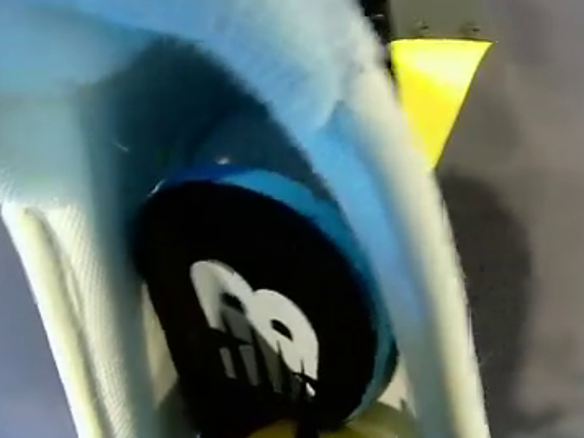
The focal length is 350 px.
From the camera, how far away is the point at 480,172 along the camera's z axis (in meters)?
0.113

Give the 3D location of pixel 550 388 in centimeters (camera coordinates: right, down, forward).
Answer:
(11.5, 6.9, 10.7)

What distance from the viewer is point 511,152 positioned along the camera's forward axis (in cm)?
11.1

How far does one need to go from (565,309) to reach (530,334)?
0.020 metres

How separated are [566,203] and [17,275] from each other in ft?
0.887

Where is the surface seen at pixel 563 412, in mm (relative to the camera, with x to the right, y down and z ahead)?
(129, 84, 105)

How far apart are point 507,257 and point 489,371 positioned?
4.7 centimetres

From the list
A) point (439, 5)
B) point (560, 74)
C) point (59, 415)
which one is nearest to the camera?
point (439, 5)

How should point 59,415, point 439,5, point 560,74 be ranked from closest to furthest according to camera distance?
point 439,5, point 560,74, point 59,415

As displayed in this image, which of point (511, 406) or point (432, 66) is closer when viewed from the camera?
point (432, 66)

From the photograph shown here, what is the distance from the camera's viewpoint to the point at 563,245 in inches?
4.22

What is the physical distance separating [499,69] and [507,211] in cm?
5.9

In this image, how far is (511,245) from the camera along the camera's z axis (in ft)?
0.365

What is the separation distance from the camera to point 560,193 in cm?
10.7

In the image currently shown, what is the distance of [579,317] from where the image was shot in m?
0.105

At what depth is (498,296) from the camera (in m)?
0.112

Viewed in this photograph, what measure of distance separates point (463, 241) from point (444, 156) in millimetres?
32

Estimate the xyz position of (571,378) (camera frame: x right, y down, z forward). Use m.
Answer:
(0.128, 0.065, 0.105)

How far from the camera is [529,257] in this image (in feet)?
0.361

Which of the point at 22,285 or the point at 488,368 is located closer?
the point at 488,368

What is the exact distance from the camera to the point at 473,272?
11.4 cm
